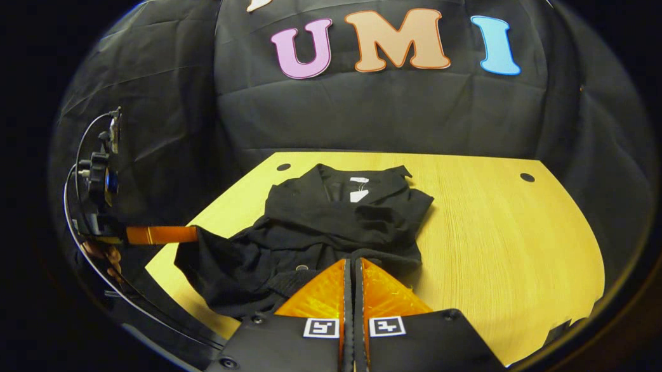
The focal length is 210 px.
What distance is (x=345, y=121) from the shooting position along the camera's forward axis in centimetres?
81.6

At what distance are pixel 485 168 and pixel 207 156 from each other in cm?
127.4

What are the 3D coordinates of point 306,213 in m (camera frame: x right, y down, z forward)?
(-0.048, 0.062, 0.409)

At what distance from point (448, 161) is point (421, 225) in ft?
1.16

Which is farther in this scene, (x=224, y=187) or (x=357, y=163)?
(x=224, y=187)

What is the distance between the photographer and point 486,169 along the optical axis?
52.5 centimetres

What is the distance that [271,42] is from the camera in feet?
2.33

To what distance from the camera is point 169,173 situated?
29.96 inches

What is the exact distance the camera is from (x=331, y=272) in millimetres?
120

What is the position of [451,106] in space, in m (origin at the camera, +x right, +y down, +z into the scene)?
(0.425, -0.331, 0.613)

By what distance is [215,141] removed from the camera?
3.442 feet

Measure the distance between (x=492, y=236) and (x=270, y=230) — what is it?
449 millimetres

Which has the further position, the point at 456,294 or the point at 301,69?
the point at 301,69

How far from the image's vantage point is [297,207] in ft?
1.47

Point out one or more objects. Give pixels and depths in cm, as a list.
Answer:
- cloth wall (390, 109): 71.7 cm
- black shirt (326, 222): 37.3 cm
- wooden worktop (504, 248): 26.8 cm

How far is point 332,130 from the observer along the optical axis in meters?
0.86

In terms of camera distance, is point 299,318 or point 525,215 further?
point 525,215

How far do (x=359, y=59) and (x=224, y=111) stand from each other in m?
0.81
